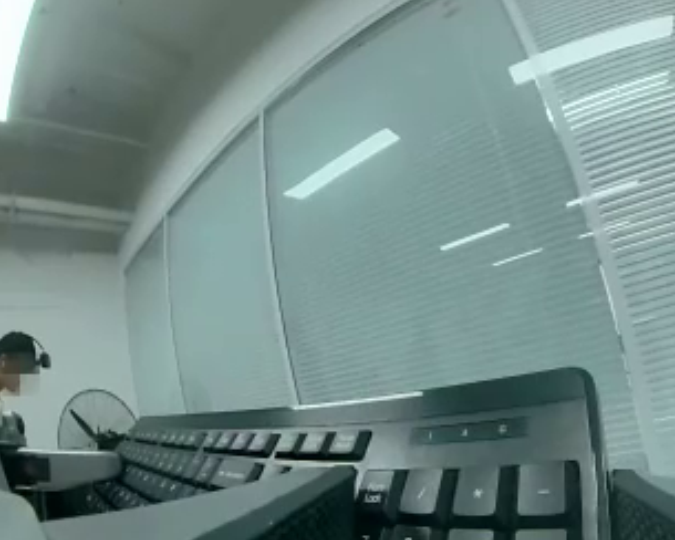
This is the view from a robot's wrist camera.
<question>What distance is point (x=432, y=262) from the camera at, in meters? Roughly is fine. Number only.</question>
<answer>0.86</answer>
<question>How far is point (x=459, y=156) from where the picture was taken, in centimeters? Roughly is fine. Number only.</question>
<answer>84</answer>
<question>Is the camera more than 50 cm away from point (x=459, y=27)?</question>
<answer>yes</answer>
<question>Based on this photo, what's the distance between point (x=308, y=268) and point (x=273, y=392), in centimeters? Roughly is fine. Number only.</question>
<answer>50</answer>
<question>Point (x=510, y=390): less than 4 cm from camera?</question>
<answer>no</answer>
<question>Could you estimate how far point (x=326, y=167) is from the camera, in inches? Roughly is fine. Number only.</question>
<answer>47</answer>
